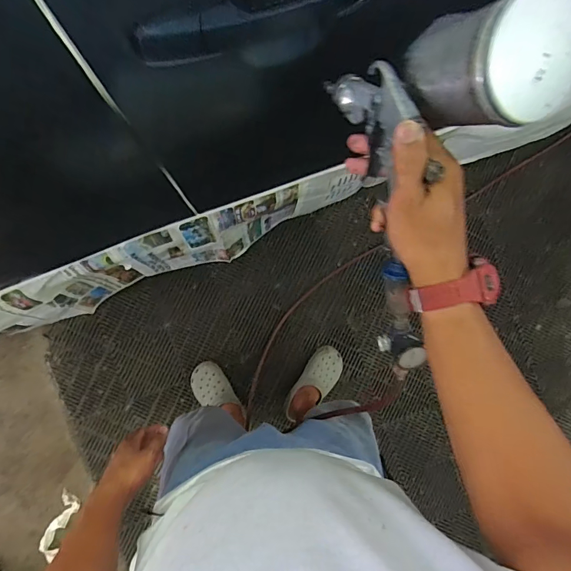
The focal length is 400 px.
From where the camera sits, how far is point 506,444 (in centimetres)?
30.7

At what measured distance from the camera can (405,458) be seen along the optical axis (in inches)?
54.93

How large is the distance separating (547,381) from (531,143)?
2.901ft

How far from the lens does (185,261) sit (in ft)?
4.268

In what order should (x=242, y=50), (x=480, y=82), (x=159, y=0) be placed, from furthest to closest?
(x=242, y=50) → (x=159, y=0) → (x=480, y=82)

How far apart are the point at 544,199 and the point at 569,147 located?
0.186 metres

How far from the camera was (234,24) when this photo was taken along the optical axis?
1.424 feet

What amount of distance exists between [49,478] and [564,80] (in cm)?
171.4

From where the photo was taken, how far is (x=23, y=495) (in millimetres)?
1398

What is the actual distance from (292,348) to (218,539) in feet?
3.644

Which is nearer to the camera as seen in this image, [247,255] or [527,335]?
[247,255]

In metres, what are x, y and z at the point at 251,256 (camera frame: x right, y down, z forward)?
(-0.116, -0.095, 1.392)

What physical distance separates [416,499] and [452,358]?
1.281m

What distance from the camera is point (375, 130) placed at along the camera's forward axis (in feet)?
1.187

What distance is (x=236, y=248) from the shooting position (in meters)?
1.287

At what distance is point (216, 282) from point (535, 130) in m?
1.163

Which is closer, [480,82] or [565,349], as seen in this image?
[480,82]

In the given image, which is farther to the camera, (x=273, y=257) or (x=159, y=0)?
(x=273, y=257)

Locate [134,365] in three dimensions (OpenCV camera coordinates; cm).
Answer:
(-52.6, 28.2, 139.7)

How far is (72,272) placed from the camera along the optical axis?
3.420 ft

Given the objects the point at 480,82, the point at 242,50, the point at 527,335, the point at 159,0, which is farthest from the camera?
the point at 527,335

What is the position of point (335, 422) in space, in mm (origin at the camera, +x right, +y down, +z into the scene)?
(100, 277, 792)

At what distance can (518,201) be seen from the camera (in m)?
1.533
